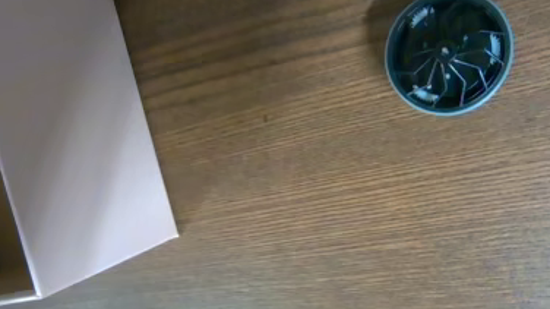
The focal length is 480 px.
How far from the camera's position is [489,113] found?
22.1 centimetres

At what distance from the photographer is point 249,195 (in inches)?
10.73

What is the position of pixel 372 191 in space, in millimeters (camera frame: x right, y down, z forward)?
(51, 19, 245)

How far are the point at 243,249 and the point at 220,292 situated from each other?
33 millimetres

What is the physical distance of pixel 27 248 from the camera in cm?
19.7

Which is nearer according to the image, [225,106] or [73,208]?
[73,208]

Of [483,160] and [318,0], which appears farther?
[318,0]

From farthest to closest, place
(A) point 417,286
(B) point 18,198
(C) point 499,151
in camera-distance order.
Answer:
(A) point 417,286 > (C) point 499,151 > (B) point 18,198

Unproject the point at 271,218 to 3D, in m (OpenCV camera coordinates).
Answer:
(-0.002, 0.037, 0.269)

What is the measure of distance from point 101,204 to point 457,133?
0.588 feet

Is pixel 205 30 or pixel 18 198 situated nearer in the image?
pixel 18 198

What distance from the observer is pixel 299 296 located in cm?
26.8

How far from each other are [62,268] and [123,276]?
0.11m

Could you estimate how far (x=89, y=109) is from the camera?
24.9 centimetres

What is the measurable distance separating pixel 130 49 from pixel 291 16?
4.08 inches

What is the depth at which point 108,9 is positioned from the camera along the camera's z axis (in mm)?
284

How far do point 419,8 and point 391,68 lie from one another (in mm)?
27

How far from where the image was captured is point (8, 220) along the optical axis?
0.34 meters

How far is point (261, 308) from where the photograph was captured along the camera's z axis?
27.8 cm

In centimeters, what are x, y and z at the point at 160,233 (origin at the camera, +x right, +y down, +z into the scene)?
(-6.7, 4.6, 27.7)

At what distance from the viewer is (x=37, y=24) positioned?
0.757ft

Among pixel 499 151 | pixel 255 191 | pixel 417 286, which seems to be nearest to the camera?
pixel 499 151

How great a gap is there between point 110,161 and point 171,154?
0.143ft
